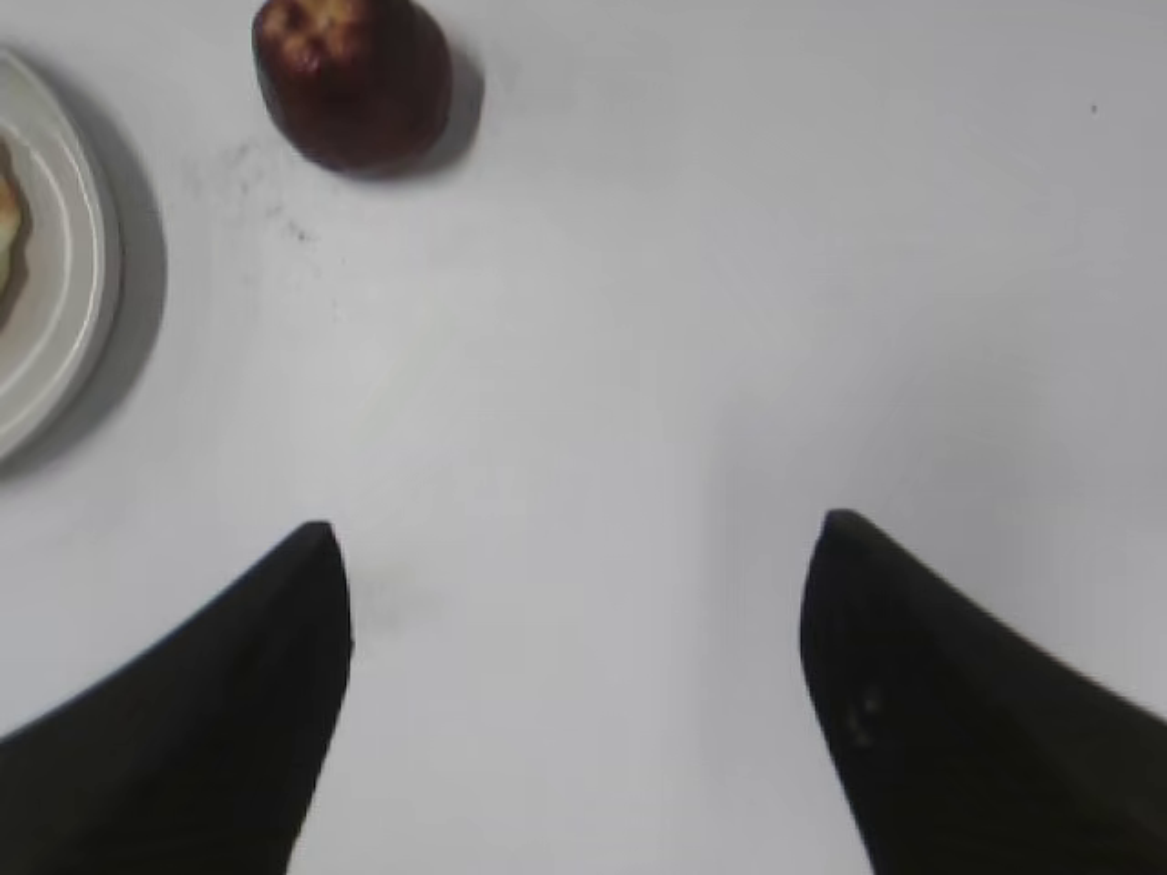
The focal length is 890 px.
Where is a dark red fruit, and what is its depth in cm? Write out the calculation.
Pixel: (351, 77)
Opposite edges: (261, 88), (451, 88)
Apparent size = 451 - 261 = 190 px
Physical size ~ 6.9 cm
Depth = focal length * physical size / apparent size = 890 * 6.9 / 190 = 32.3 cm
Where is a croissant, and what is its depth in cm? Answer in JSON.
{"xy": [8, 228], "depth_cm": 35.6}
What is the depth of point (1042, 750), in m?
0.068
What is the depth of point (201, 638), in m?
0.089
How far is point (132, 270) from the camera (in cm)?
37.8
